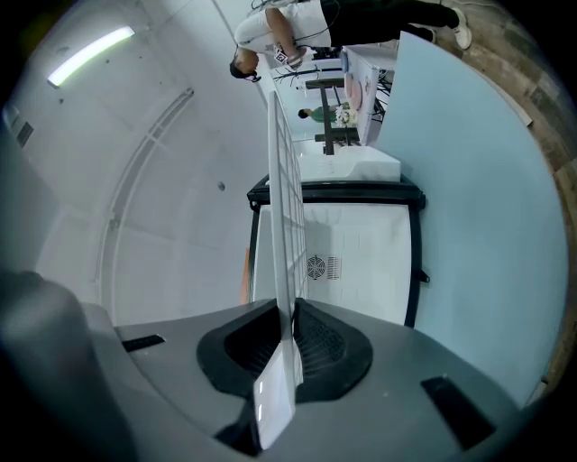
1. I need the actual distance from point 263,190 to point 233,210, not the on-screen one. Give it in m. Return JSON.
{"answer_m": 3.366}
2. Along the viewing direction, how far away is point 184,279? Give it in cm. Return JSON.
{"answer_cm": 223.9}
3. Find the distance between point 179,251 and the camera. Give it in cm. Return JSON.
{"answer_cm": 219.6}
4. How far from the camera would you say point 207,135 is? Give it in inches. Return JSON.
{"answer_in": 100.1}
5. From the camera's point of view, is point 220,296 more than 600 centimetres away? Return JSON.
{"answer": false}
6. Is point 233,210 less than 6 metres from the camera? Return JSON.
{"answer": true}
